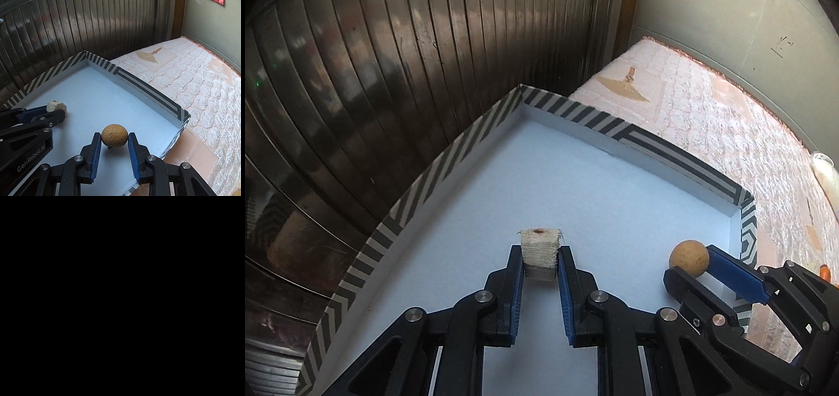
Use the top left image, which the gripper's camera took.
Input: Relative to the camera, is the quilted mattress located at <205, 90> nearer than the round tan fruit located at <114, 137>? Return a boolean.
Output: False
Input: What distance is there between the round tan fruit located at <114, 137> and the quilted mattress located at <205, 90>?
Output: Estimated: 21.8 cm.
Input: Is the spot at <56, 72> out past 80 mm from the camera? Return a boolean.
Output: True
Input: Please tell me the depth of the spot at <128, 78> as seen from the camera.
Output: It's 17.3 cm away.
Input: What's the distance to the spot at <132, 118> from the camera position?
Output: Depth: 15.7 cm.
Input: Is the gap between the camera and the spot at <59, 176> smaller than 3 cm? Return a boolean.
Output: False
